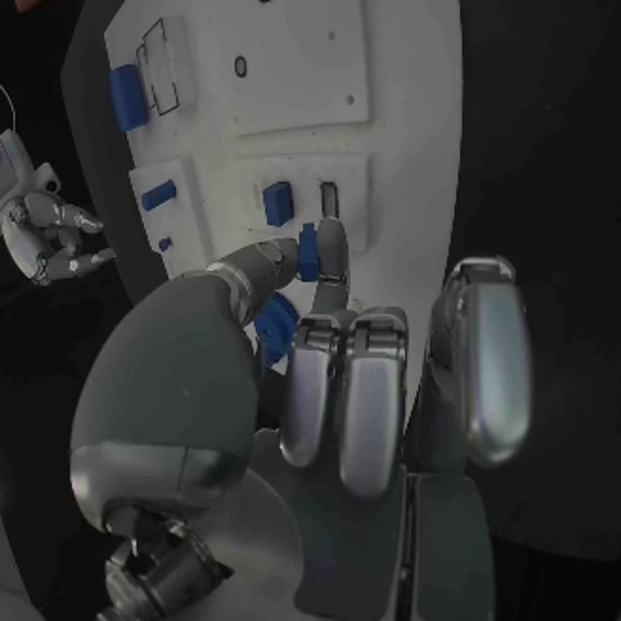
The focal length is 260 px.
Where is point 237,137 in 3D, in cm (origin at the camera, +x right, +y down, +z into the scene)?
(-5.7, -11.3, 18.3)

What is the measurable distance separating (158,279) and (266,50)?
15.75 inches

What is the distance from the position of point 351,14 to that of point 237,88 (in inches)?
3.64

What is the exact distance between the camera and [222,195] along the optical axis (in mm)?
224

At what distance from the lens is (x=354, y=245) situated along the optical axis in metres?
0.170

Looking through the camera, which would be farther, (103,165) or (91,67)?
(103,165)

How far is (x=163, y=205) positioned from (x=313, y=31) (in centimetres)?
23.9

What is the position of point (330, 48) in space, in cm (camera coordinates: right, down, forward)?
(1.5, -11.5, 11.3)

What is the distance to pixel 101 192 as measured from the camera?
0.419 meters

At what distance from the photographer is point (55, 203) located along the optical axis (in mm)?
219

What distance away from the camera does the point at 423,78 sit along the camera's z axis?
106 mm

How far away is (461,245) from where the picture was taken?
0.143 meters

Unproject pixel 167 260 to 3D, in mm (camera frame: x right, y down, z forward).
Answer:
(-223, -62, 357)

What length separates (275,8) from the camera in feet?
0.363

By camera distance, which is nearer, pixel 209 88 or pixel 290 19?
pixel 290 19

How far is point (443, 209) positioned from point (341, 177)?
64 mm

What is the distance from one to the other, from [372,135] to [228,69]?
0.366 feet

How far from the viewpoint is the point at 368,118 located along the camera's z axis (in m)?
0.125

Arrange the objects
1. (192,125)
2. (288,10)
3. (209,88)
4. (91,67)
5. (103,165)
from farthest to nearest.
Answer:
(103,165) → (91,67) → (192,125) → (209,88) → (288,10)

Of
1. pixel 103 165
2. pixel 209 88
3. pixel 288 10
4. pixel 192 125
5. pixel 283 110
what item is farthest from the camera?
pixel 103 165

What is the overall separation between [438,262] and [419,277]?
0.016m

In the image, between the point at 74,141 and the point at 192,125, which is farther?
the point at 74,141

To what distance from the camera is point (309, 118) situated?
140mm
